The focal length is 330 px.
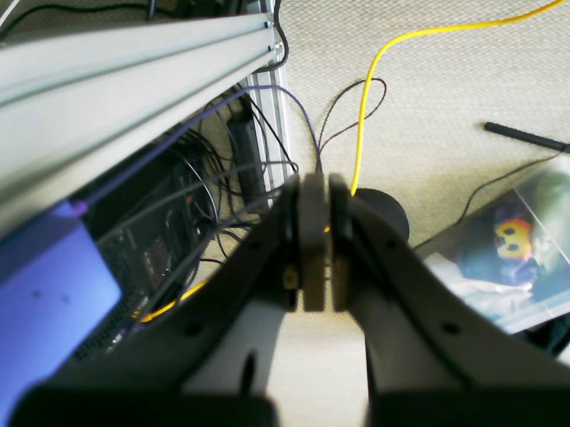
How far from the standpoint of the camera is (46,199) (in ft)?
0.48

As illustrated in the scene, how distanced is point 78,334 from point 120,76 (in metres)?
0.13

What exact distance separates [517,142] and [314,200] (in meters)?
0.68

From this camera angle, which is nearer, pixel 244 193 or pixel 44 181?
pixel 44 181

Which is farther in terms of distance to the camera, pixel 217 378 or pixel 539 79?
pixel 539 79

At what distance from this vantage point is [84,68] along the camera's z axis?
0.16 meters

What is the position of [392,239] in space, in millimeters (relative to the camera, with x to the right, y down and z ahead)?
(28, 7, 82)

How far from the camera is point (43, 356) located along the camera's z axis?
12.2 centimetres

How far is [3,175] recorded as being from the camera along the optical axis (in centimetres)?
12.9

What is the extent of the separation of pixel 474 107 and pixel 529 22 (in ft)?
0.49

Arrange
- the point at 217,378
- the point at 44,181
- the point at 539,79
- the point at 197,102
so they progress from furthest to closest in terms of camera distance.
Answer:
the point at 539,79, the point at 197,102, the point at 44,181, the point at 217,378

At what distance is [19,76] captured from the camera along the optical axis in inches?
5.11

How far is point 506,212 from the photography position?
0.62 meters

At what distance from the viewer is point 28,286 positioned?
11.6 centimetres

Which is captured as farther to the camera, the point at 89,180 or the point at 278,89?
the point at 278,89

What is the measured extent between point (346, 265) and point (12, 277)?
0.10 m

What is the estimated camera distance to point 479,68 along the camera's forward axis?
1.750ft

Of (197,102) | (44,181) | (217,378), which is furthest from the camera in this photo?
(197,102)

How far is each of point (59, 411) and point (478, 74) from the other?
676mm

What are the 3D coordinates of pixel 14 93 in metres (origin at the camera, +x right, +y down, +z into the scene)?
(-0.097, -0.044, 0.129)

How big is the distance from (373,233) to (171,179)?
22.50 inches

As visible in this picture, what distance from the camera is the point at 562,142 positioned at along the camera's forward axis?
0.57 meters

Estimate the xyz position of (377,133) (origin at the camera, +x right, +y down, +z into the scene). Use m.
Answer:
(0.184, -0.158, 0.627)
